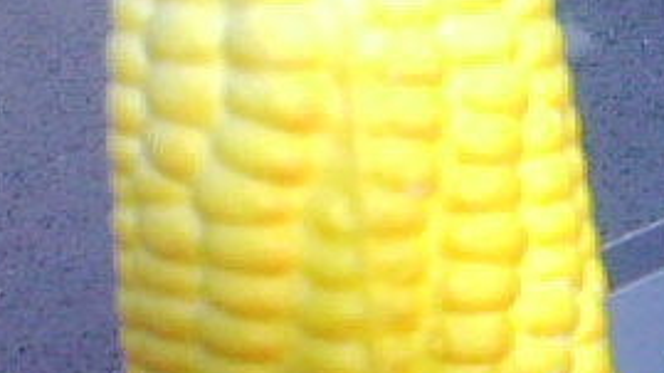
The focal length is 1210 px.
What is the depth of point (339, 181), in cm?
8.5
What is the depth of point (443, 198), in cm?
8.7
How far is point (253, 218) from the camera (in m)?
0.09
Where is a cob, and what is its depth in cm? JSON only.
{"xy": [364, 332], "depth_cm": 8.7}
